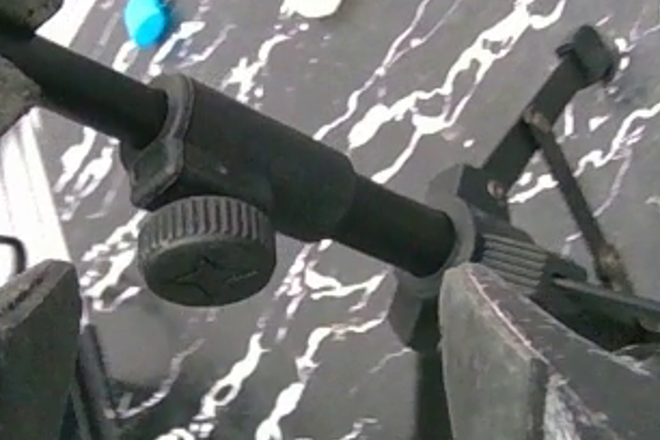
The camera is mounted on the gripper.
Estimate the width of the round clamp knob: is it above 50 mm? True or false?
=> False
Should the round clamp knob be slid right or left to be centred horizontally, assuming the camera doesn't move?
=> Right
